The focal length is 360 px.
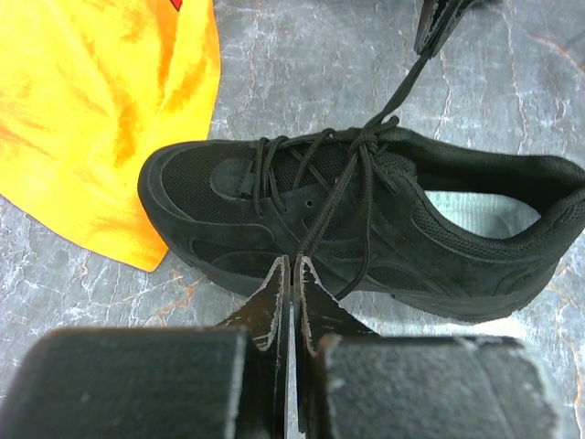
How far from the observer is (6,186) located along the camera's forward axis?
28.3 cm

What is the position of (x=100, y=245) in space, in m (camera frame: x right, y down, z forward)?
(-0.151, 0.019, 0.272)

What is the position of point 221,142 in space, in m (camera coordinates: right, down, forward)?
(-0.051, -0.053, 0.242)

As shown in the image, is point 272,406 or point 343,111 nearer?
point 272,406

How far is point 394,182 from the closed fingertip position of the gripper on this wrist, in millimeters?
68

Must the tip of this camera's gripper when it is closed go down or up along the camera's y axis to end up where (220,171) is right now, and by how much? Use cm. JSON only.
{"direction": "up", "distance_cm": 4.9}

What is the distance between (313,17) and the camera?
373mm

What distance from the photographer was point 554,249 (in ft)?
0.576

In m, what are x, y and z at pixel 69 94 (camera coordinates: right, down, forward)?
(-0.170, -0.094, 0.265)

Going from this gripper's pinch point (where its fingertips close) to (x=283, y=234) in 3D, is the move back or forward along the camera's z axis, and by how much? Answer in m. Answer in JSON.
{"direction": "forward", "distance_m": 0.059}

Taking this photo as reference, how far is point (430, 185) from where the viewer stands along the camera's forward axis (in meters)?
0.235

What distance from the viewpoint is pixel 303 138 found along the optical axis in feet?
0.667

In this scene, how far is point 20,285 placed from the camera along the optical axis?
0.264 meters

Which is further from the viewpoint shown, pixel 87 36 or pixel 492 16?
pixel 492 16

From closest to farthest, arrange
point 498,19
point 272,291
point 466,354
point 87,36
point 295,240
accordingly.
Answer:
point 466,354 < point 272,291 < point 295,240 < point 87,36 < point 498,19

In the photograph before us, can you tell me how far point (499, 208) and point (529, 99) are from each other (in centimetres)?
17.3

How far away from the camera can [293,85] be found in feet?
1.109

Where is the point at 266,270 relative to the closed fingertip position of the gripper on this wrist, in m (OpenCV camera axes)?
(-0.018, 0.013, 0.077)

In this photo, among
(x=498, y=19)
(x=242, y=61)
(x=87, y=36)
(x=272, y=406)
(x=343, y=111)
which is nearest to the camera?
(x=272, y=406)

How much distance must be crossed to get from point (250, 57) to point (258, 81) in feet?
0.106

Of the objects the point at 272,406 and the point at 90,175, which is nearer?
the point at 272,406

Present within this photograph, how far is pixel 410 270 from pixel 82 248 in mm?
242

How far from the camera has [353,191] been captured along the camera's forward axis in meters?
0.186

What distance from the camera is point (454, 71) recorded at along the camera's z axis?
1.137 ft

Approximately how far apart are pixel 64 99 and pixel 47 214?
0.295 feet

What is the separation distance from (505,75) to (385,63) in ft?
0.384
